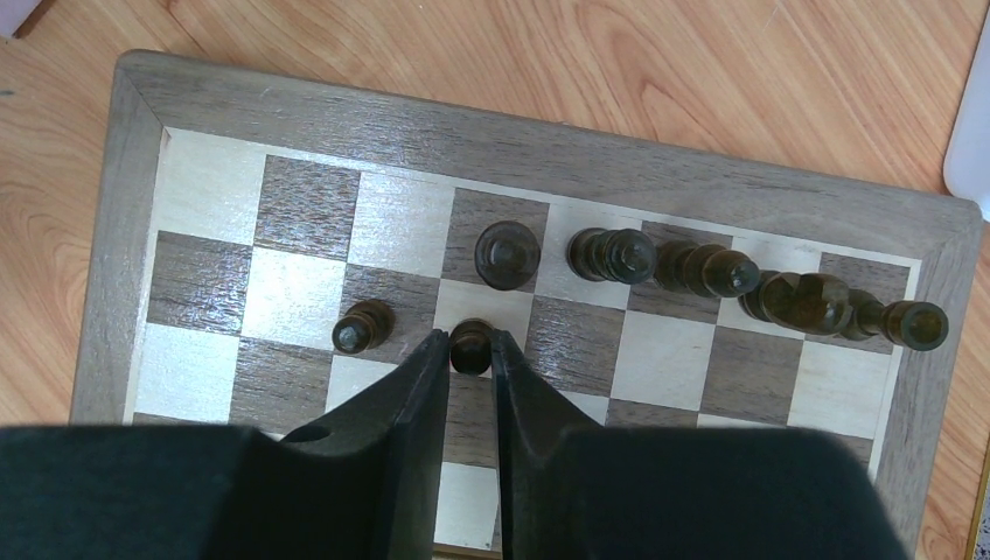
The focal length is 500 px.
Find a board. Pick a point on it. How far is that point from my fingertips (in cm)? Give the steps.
Where the fingertips would meet: pixel (470, 343), depth: about 14.9 cm
Board: pixel (279, 216), depth: about 16.0 cm
Forward = object depth - fingertip depth = 16.0 - 14.9 = 1.1 cm
Right of the fingertips: about -6.2 cm
Down from the fingertips: about -3.9 cm
Total distance = sqrt(forward^2 + right^2 + down^2) = sqrt(1.1^2 + (-6.2)^2 + (-3.9)^2) = 7.4 cm
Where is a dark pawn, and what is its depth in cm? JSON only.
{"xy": [362, 329], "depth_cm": 13.7}
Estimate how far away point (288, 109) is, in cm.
15.9
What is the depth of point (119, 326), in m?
0.16
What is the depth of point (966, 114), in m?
0.18
